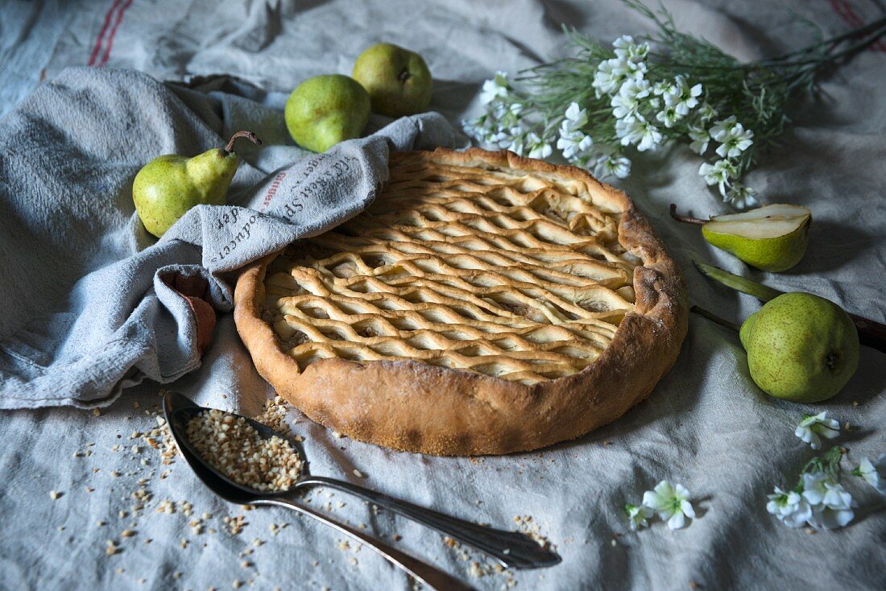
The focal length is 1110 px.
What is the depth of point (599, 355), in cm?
61.4
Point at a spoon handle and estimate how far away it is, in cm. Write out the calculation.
Location: (455, 527)
Endpoints: (304, 477), (556, 563)
Apparent size = sqrt((556 - 304)**2 + (563 - 477)**2) = 266 px
Physical size ~ 13.3 cm
Depth = focal length * physical size / apparent size = 1110 * 13.3 / 266 = 55.5 cm
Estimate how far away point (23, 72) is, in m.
0.92
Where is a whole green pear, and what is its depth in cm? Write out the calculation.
Location: (184, 183)
Endpoints: (136, 211), (260, 140)
Apparent size = sqrt((260 - 136)**2 + (211 - 140)**2) = 143 px
Physical size ~ 9.2 cm
Depth = focal length * physical size / apparent size = 1110 * 9.2 / 143 = 71.4 cm
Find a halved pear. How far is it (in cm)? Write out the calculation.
Location: (763, 235)
Endpoints: (701, 233), (808, 236)
Apparent size = sqrt((808 - 701)**2 + (236 - 233)**2) = 107 px
Physical size ~ 6.9 cm
Depth = focal length * physical size / apparent size = 1110 * 6.9 / 107 = 71.6 cm
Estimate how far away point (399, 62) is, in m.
0.87
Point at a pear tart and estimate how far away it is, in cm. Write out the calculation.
Location: (469, 308)
Endpoints: (238, 329), (681, 287)
Apparent size = sqrt((681 - 238)**2 + (329 - 287)**2) = 445 px
Physical size ~ 25.9 cm
Depth = focal length * physical size / apparent size = 1110 * 25.9 / 445 = 64.6 cm
